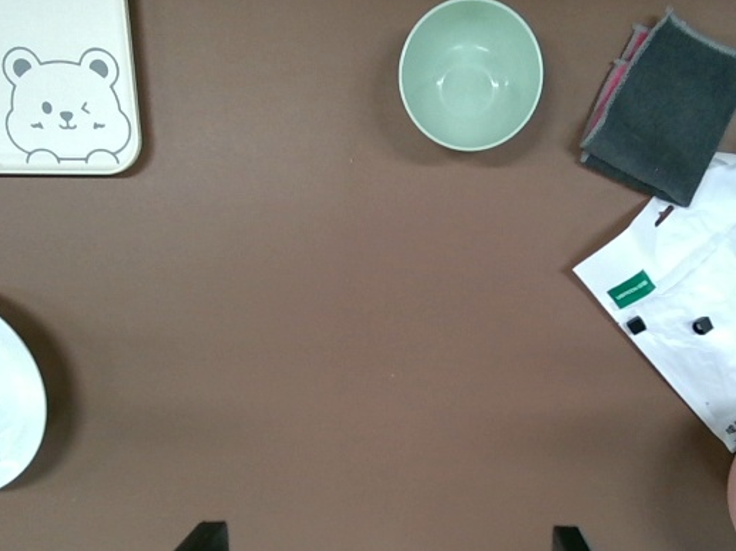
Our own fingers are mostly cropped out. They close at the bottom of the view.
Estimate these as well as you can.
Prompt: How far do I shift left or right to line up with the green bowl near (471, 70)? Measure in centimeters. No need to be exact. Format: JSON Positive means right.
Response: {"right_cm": 5}

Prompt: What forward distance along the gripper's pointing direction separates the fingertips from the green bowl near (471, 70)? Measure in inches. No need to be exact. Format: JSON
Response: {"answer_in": 14}

